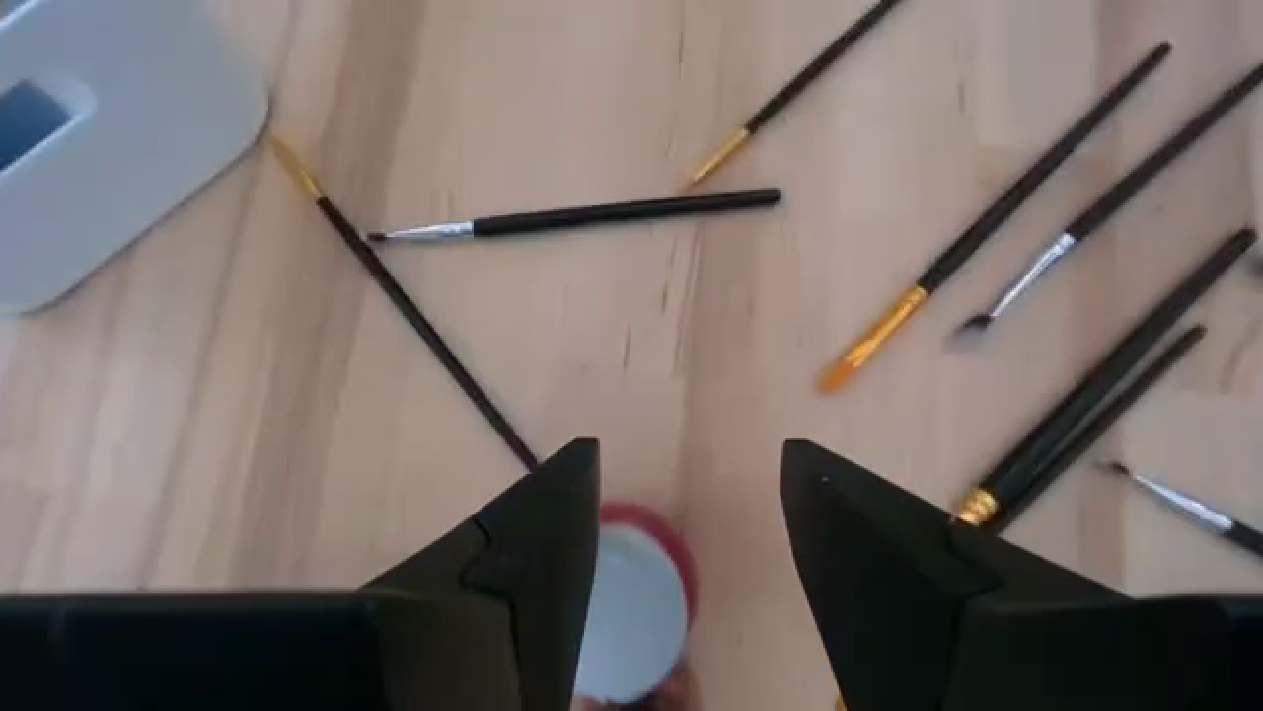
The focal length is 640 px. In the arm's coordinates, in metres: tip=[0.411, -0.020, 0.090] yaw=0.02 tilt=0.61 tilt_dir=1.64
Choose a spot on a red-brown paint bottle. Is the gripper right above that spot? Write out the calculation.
Red-brown paint bottle: at (630, 607)
Where the gripper would land: (681, 500)
Offset right in the image ≈ -0.012 m
Offset up in the image ≈ -0.024 m
Image right, in the arm's axes = (cos(yaw), sin(yaw)) = (cos(0.02), sin(0.02)) = (1.000, 0.020)
Image up, in the arm's axes = (-sin(yaw), cos(yaw)) = (-0.020, 1.000)
Move = offset right × image right + offset up × image up = -0.012 × (1.000, 0.020) + (-0.024) × (-0.020, 1.000) = (-0.012, -0.024) m
Goal = tip + move = (0.411, -0.020) + (-0.012, -0.024) = (0.399, -0.044) m
Length of the move = √((-0.012)² + (-0.024)²) = 0.027 m
Lined up (within 0.02 m)? 0.027 ≥ 0.02, so no
